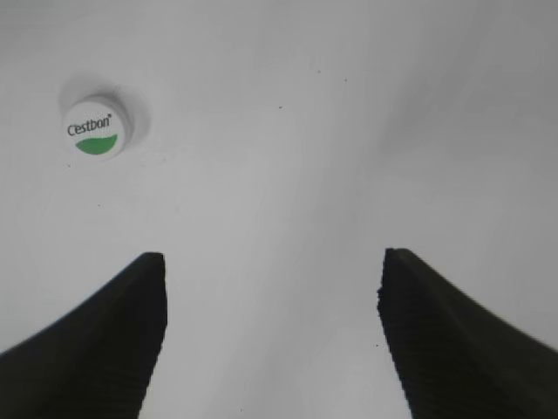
Give the horizontal offset in the image from the fingertips to the cap at (96, 126). A rough figure will do. Left: 9 cm
How far should the end effector advance along its axis to be level with the cap at (96, 126)? A rough figure will do. Approx. 11 cm
